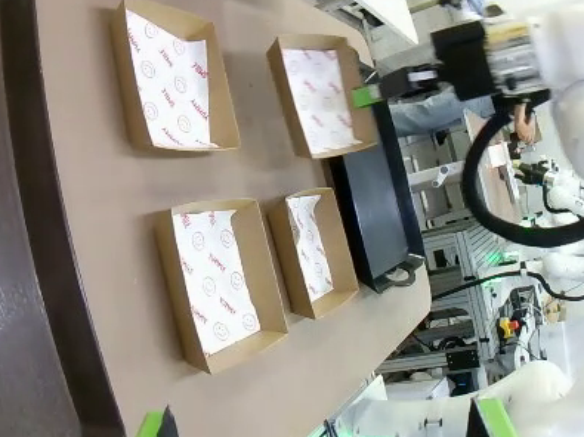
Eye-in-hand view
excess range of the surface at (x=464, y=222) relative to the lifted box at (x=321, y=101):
1.73 m
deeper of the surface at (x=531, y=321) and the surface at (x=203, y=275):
the surface at (x=531, y=321)
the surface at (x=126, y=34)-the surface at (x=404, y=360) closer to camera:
the surface at (x=126, y=34)
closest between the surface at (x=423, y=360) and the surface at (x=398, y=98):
the surface at (x=398, y=98)
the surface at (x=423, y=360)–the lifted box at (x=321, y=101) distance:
2.08 m
